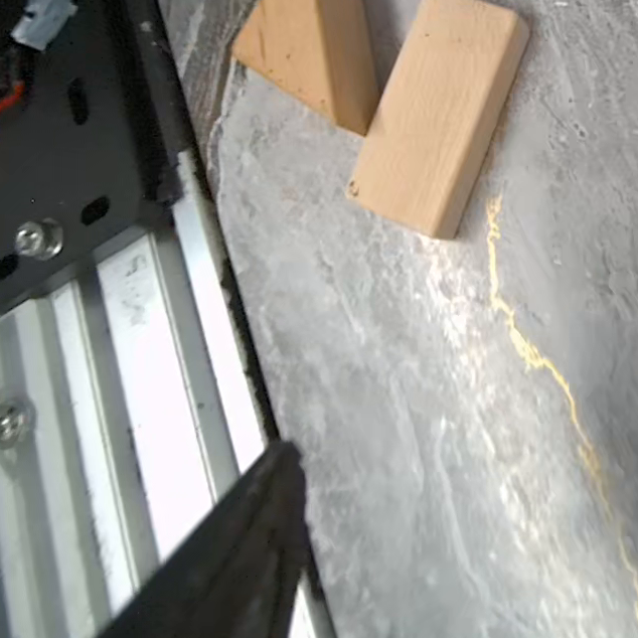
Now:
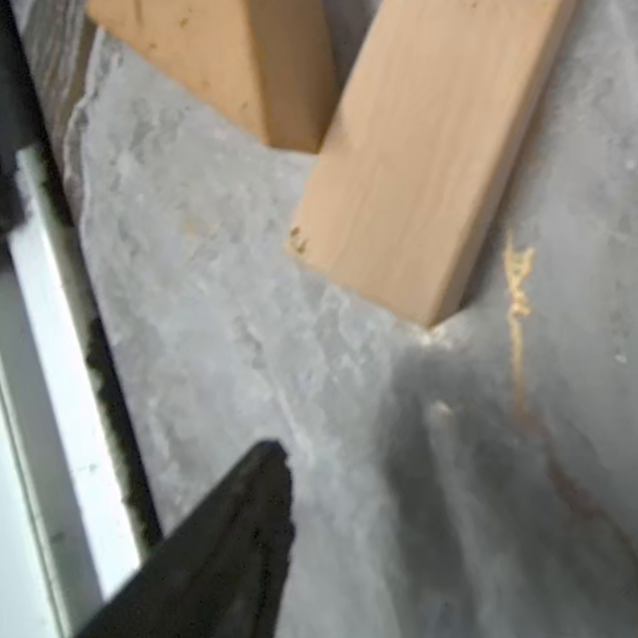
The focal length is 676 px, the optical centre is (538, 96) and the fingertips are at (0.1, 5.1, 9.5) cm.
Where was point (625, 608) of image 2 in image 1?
[560, 422]
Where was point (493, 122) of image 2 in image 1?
[471, 110]
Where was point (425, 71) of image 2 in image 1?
[430, 82]
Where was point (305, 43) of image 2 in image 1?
[359, 70]
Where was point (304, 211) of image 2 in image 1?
[357, 171]
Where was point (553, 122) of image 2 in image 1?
[515, 114]
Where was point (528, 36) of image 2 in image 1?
[492, 57]
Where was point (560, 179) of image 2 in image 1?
[519, 150]
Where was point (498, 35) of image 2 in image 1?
[474, 57]
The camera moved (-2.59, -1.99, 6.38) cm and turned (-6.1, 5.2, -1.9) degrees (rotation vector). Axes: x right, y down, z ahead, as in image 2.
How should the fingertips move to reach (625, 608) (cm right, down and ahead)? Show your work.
Same point in image 1: (560, 422)
Lens distortion: small
Corrected for the turn = (560, 422) rotated by (6.1, -5.2, 1.9) degrees = (490, 337)
Parallax in y = 337 - 608 = -271 px
Pixels from centre = 337 - 96 = 241 px
Depth = (focal length * move down - pixels from centre * move ahead) / parallax = (676 * (-1.99) - 241 * 6.38) / (-271) = (-1345.24 - 1537.58) / (-271) = -2882.82 / (-271) = 10.6 cm
Right of the camera ≈ 1.4 cm
Down from the camera ≈ 7.5 cm
Offset = (right, down, depth) - fingertips = (1.4, 7.5, 10.6) - (0.1, 5.1, 9.5) = (1.3, 2.4, 1.1) cm
Between the fingers? no
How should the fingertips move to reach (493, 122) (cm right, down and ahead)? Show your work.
Same point in image 1: (471, 110)
Lens distortion: small
Corrected for the turn = (471, 110) rotated by (6.1, -5.2, 1.9) degrees = (409, 34)
Parallax in y = 34 - 122 = -88 px
Pixels from centre = 34 - 96 = -62 px
Depth = (focal length * move down - pixels from centre * move ahead) / parallax = (676 * (-1.99) - (-62) * 6.38) / (-88) = (-1345.24 - (-395.56)) / (-88) = -949.68 / (-88) = 10.8 cm
Right of the camera = (x - centre x) * depth / focal length = (493 - 538) * 10.8 / 676 = -0.7 cm
Down from the camera = (y - centre y) * depth / focal length = (122 - 96) * 10.8 / 676 = 0.4 cm
Offset = (right, down, depth) - fingertips = (-0.7, 0.4, 10.8) - (0.1, 5.1, 9.5) = (-0.8, -4.7, 1.3) cm
Between the fingers? no
